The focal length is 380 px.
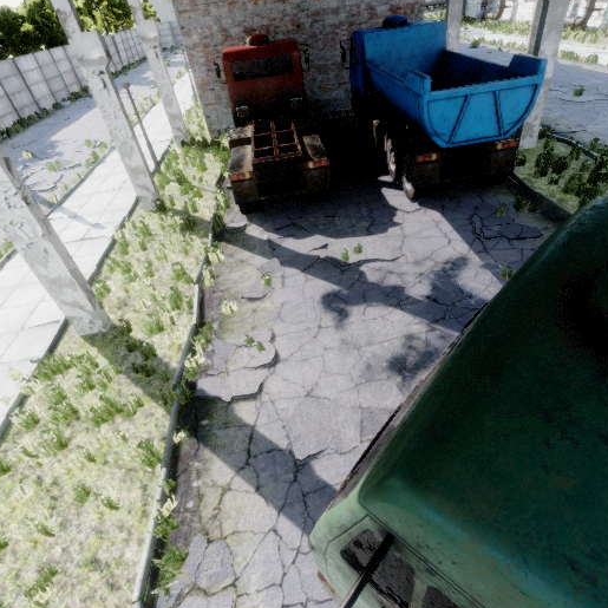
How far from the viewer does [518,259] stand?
805 cm

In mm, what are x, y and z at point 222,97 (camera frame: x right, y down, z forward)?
(-3760, -9669, 17737)

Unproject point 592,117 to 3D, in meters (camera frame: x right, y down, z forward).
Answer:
(11.28, -7.29, 14.13)

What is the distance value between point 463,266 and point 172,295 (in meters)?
6.33

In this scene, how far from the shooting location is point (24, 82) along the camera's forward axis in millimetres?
28616

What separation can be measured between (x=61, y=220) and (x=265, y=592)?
13.3 metres

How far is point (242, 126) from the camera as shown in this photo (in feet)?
48.8

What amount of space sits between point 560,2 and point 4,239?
17.5 m

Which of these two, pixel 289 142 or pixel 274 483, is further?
pixel 289 142

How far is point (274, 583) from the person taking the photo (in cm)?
428

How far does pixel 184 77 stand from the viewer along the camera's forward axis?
36.7 metres

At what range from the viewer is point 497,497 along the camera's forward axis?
1203 millimetres

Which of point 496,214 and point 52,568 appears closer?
point 52,568

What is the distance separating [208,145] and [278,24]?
5.93 metres

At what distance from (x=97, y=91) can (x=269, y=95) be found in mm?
6200

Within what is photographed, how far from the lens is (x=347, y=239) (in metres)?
9.64

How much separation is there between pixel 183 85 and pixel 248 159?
27.6 metres

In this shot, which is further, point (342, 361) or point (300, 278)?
point (300, 278)

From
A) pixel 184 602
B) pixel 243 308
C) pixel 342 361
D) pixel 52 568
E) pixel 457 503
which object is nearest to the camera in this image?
pixel 457 503

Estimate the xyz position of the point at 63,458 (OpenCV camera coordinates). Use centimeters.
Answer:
(-363, 234, 595)

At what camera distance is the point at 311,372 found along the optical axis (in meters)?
6.50

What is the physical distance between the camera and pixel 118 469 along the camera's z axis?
18.6 ft

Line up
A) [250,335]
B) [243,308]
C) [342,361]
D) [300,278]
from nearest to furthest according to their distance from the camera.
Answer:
[342,361] → [250,335] → [243,308] → [300,278]
